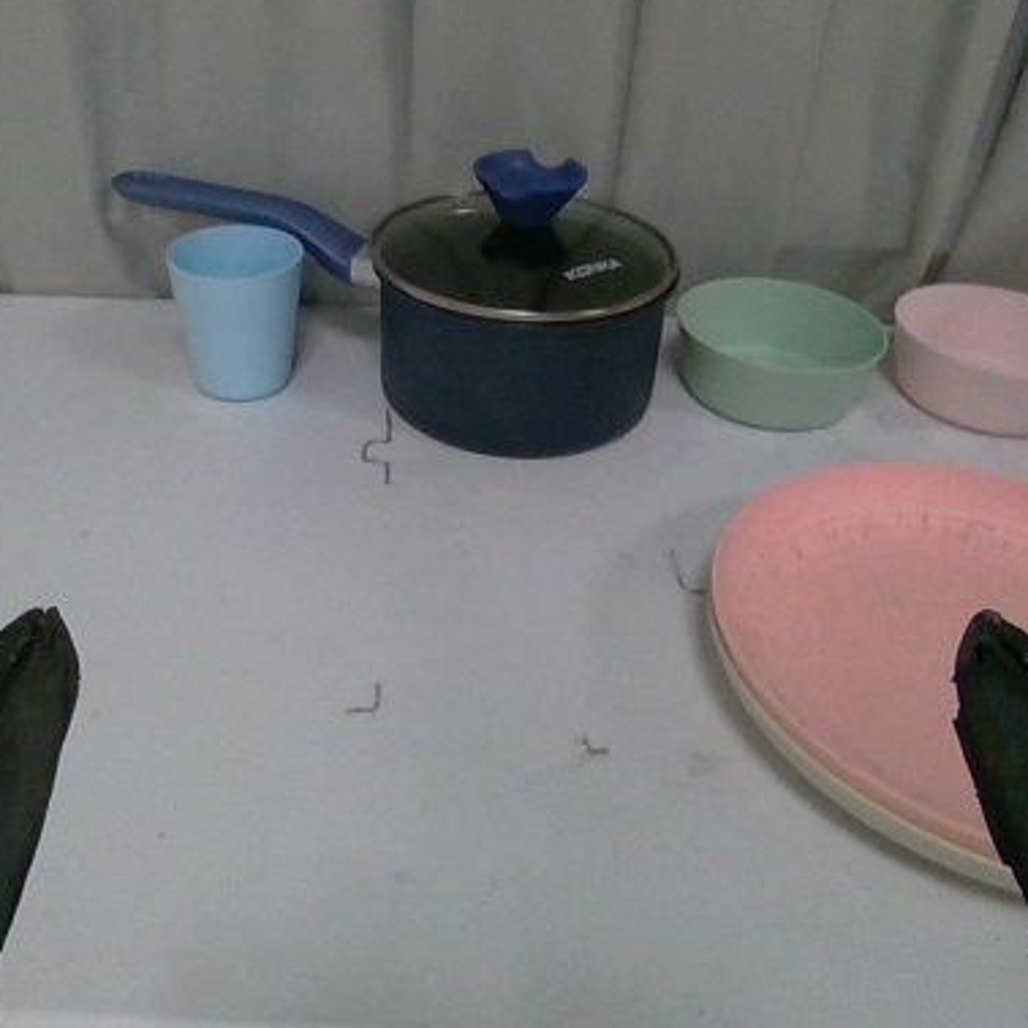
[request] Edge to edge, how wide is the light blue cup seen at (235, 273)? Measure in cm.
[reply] Just about 6.3 cm.
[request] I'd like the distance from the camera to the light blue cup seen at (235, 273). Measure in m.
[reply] Its depth is about 0.639 m.
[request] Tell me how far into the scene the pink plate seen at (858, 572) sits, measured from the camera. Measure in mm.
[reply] The camera is 497 mm from the pink plate seen at (858, 572).
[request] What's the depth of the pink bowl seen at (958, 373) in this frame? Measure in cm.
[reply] Estimated at 60.6 cm.
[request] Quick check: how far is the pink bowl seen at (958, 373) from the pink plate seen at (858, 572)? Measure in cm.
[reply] I get 17.7 cm.
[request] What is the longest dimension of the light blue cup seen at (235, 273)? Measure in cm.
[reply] Somewhere around 10.3 cm.
